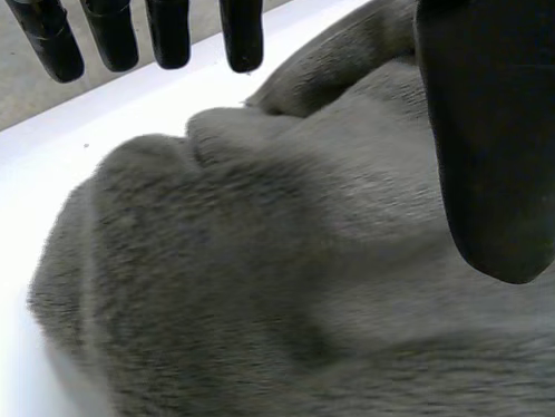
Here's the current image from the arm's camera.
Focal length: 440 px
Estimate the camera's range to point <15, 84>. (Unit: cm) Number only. 58
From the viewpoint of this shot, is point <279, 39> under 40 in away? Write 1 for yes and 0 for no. 1
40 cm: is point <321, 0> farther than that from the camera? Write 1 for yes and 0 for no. 1
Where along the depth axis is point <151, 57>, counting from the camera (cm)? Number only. 70
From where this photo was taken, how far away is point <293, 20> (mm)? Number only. 765
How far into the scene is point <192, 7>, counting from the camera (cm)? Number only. 73
